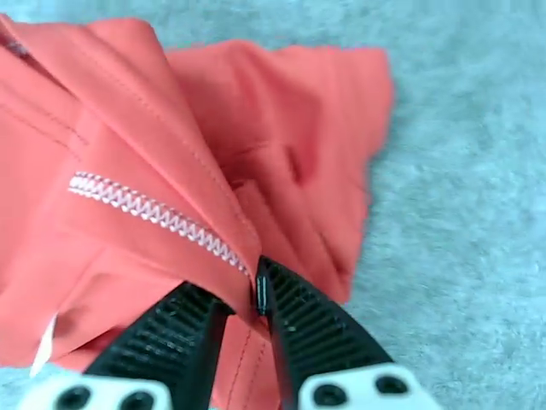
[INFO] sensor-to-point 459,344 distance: 22.7 cm
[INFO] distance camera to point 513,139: 19.0 cm
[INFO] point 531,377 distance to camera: 23.1 cm
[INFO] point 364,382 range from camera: 7.5 cm
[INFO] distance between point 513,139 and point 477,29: 5.6 cm
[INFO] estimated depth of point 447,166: 19.7 cm
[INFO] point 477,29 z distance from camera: 17.2 cm
